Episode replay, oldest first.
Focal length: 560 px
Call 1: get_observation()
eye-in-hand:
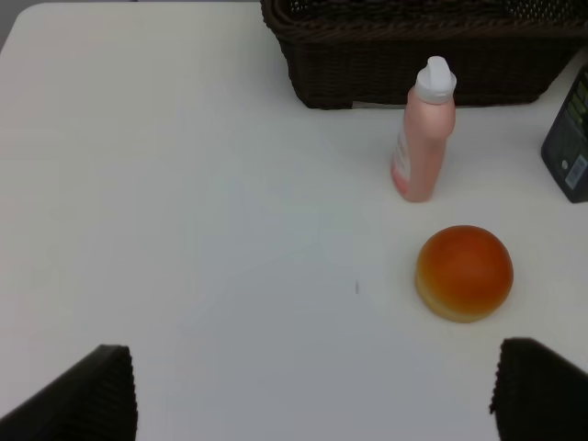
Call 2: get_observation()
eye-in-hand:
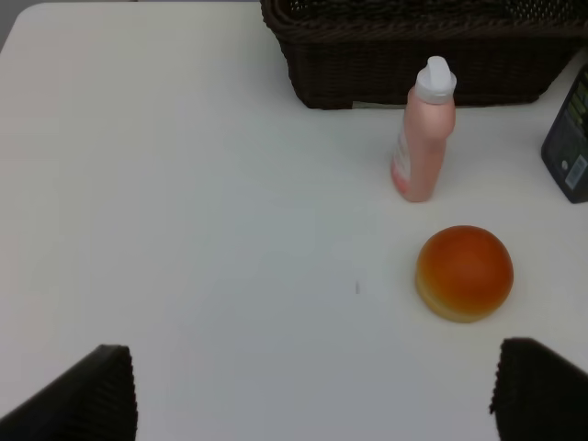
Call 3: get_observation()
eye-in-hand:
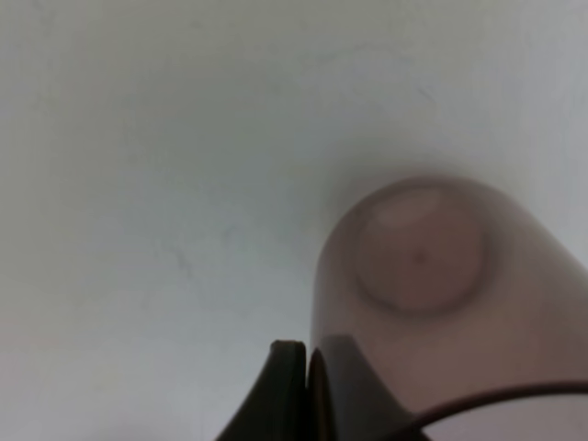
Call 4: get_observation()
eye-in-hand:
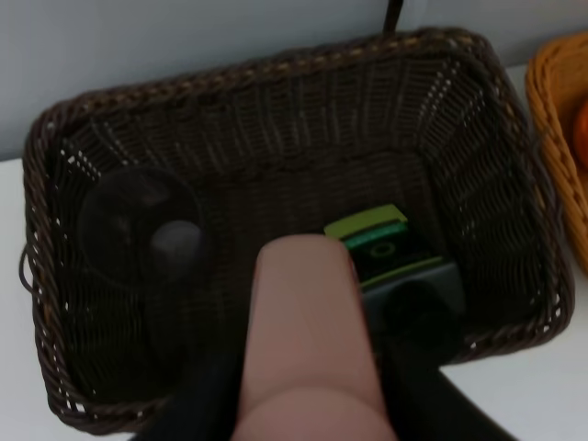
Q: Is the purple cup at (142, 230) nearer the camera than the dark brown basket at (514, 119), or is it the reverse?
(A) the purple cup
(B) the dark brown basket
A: (B)
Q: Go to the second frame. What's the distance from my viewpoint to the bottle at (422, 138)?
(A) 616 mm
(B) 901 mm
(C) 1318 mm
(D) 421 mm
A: (D)
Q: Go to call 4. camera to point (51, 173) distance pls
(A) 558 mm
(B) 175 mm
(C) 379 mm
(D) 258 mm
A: (C)
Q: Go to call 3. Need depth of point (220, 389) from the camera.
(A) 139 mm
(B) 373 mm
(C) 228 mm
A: (C)
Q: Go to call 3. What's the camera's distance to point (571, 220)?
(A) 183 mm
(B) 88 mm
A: (A)
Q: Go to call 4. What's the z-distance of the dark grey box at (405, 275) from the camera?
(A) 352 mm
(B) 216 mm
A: (A)
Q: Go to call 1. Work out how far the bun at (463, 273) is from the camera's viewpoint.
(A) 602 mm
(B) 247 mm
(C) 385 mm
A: (C)
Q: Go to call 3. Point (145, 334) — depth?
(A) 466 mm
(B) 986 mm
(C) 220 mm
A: (C)
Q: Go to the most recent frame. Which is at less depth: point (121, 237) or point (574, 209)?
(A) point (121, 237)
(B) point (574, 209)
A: (B)
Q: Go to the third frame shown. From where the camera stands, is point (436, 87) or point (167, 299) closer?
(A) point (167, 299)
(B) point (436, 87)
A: (B)
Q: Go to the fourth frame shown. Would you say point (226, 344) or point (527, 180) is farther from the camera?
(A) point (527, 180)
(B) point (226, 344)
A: (B)
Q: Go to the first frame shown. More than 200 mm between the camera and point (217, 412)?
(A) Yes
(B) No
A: (A)
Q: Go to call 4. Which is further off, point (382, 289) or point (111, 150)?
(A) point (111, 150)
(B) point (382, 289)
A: (A)
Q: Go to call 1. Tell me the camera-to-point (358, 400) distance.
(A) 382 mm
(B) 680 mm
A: (A)
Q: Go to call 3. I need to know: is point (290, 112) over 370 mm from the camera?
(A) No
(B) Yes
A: (A)
